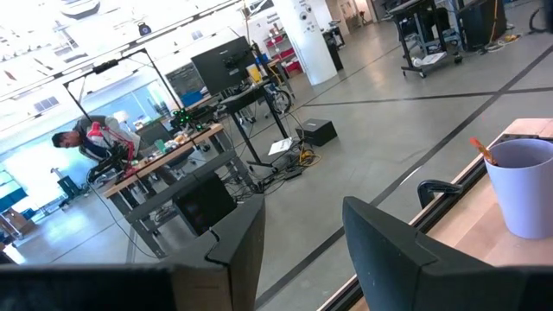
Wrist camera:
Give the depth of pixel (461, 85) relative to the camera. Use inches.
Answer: 118.7in
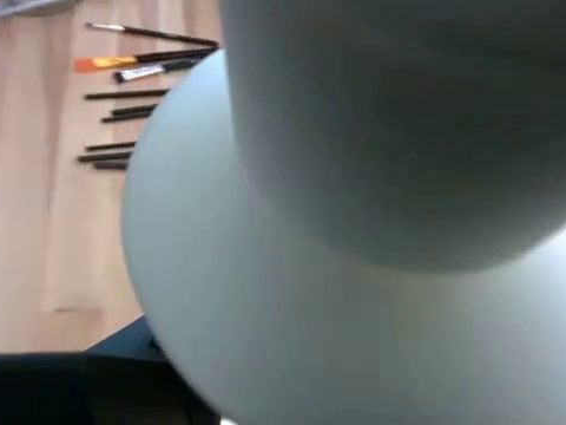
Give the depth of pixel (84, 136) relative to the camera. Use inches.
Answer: 13.8in
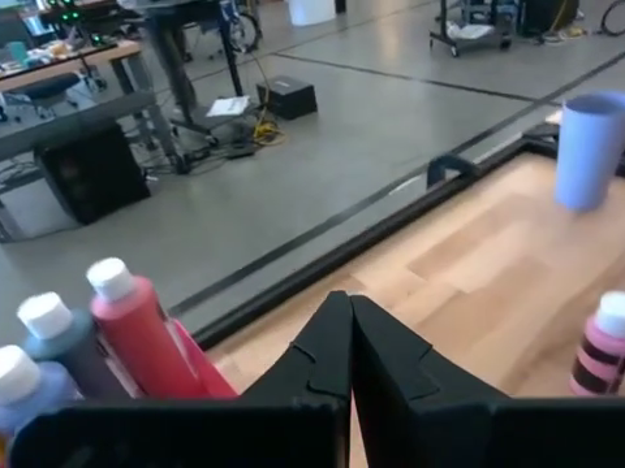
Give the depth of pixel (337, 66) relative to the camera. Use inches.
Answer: 165.3in
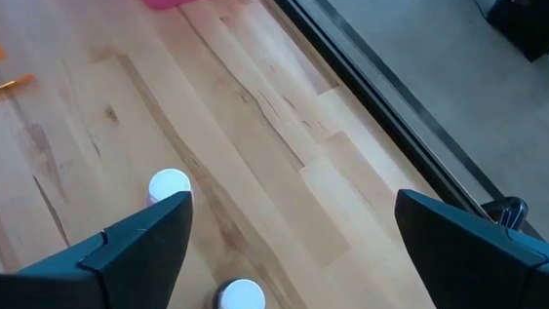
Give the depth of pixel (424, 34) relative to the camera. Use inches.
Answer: 76.7in
